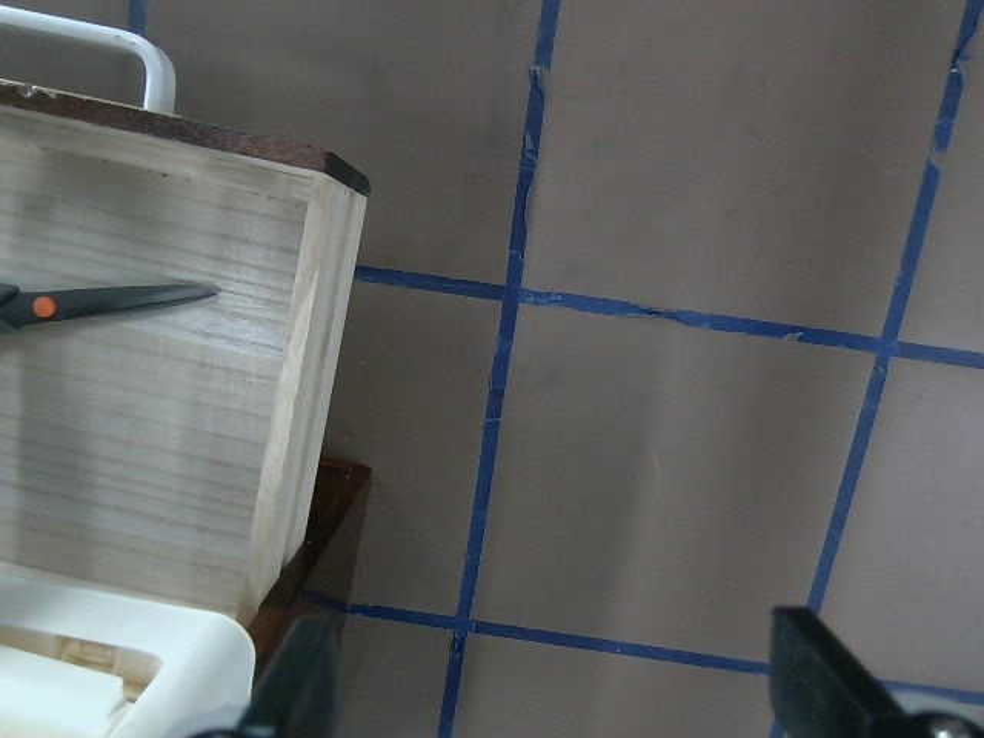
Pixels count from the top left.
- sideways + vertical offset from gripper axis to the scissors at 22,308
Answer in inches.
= left by 9.6, up by 2.8
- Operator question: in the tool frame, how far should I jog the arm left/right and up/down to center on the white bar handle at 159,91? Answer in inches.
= left by 6.2, up by 6.5
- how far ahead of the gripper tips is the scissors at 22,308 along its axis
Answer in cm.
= 19.5
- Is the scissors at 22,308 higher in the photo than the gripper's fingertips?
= yes
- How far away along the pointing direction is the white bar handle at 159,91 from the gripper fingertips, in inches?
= 6.3
